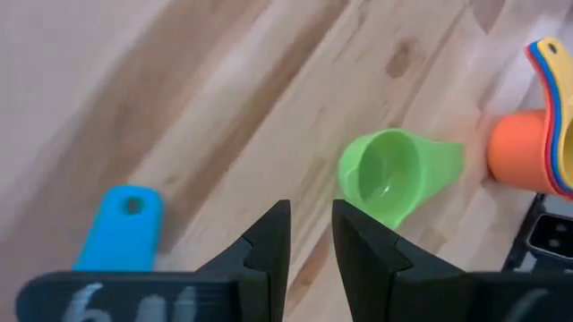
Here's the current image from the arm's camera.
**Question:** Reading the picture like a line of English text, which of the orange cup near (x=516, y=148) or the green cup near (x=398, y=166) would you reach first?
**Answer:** the green cup

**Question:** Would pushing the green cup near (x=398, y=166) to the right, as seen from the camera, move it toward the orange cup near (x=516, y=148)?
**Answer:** yes

